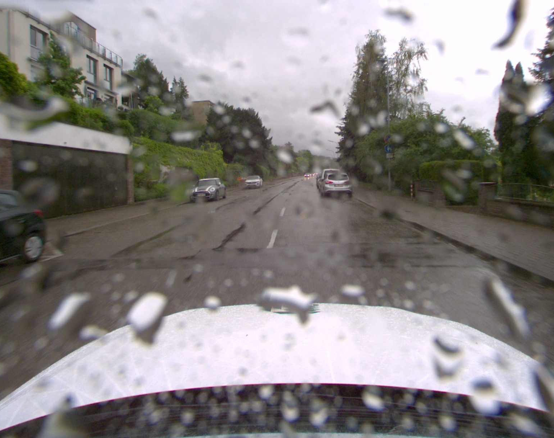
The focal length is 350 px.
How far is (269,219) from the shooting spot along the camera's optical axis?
442 inches

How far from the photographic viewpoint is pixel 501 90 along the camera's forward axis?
597 inches

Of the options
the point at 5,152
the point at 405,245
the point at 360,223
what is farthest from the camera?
the point at 5,152

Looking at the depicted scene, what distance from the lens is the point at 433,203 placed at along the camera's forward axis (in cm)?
1487

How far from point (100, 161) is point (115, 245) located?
33.7 feet

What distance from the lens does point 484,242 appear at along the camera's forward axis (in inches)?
270

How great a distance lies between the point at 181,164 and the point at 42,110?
1802 centimetres

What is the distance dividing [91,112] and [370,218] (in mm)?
15902

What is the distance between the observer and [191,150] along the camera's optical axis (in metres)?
34.3

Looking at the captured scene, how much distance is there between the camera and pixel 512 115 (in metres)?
14.9

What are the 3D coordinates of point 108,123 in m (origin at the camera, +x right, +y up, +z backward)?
(-8.95, 5.03, -18.24)

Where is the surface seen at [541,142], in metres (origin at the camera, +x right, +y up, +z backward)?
(12.18, 3.49, -15.47)

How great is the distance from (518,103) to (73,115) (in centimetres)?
1957

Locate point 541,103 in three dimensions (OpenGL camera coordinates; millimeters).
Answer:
(11908, 5098, -14891)

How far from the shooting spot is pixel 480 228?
8.32 m

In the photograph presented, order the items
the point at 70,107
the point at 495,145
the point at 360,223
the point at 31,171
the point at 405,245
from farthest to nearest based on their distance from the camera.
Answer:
the point at 495,145, the point at 70,107, the point at 31,171, the point at 360,223, the point at 405,245

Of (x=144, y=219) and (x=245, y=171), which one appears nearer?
(x=144, y=219)

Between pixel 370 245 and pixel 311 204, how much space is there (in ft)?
30.0

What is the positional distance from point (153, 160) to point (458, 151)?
20.7 meters

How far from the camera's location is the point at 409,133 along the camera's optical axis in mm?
20414

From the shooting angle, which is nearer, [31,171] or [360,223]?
[360,223]

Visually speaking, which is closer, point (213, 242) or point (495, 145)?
point (213, 242)

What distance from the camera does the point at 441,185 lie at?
14.3 metres
